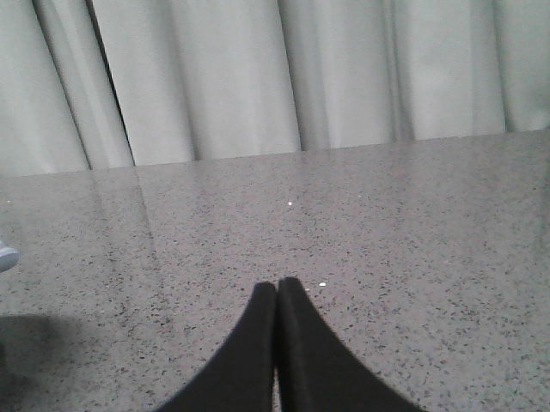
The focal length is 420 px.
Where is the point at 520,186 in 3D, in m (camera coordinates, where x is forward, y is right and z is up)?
(0.416, 0.237, 0.010)

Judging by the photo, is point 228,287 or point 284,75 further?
point 284,75

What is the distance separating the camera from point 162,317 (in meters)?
0.281

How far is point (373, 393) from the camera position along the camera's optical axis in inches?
2.53

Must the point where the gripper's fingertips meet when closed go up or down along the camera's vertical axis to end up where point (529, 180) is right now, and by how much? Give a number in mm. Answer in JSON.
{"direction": "up", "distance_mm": 48}

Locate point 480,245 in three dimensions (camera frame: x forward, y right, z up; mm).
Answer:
(323, 154, -37)

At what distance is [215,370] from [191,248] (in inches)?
12.10

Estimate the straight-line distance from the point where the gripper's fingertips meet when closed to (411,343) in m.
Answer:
0.146

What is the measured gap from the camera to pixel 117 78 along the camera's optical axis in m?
0.608

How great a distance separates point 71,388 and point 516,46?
61.8 cm

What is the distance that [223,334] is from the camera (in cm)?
25.7

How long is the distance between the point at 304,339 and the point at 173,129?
0.590 meters

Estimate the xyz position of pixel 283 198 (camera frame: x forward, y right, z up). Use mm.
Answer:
(460, 5, -2)

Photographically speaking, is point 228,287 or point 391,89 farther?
point 391,89

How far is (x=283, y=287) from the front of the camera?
0.108 m

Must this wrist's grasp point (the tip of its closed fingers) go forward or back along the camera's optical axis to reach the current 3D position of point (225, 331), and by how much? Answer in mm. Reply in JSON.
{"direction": "forward", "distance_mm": 142}

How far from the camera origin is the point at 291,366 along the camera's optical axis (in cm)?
7.5

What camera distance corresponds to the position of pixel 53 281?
34.6 cm

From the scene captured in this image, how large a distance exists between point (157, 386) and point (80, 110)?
0.536m

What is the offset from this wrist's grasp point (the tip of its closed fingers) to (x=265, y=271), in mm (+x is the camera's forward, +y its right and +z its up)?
(205, -11, -25)

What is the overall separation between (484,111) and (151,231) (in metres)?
0.470

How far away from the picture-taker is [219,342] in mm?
251

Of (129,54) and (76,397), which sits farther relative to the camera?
(129,54)

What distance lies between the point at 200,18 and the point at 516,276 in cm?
51.6

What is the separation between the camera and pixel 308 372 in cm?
7.1

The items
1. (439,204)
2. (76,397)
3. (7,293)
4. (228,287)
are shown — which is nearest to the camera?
(76,397)

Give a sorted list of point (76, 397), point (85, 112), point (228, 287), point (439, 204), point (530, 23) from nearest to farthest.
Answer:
point (76, 397)
point (228, 287)
point (439, 204)
point (530, 23)
point (85, 112)
